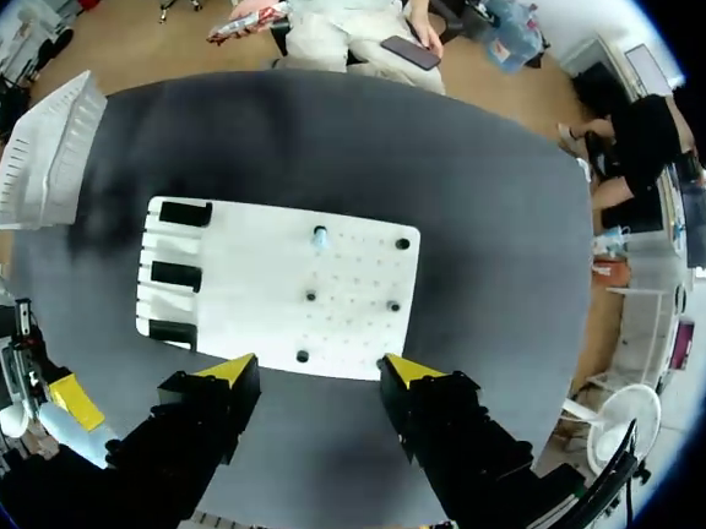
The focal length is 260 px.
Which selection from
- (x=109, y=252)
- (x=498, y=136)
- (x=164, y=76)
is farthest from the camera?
(x=164, y=76)

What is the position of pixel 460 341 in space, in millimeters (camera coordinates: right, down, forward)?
(123, 86, 269)

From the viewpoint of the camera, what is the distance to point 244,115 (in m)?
0.243

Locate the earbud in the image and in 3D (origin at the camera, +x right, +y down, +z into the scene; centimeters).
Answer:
(319, 235), at (-3.0, -2.6, 23.1)

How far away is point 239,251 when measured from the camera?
0.234m

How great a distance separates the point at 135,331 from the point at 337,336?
244 mm

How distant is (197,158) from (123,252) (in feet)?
0.487

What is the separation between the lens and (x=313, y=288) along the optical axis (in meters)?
0.243

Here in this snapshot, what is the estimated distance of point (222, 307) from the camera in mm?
231

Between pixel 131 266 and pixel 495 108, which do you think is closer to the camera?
pixel 131 266

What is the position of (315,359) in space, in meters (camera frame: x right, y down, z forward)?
(-0.036, 0.094, 0.242)

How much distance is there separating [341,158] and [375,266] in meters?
0.117

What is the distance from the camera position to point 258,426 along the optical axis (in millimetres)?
238

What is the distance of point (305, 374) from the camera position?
0.245 metres

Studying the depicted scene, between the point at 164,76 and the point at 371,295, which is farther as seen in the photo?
the point at 164,76

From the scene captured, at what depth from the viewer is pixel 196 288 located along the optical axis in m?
0.210

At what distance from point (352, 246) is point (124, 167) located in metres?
0.313

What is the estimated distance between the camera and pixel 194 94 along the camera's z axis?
23.4cm

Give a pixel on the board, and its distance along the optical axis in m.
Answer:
(258,317), 0.236 m
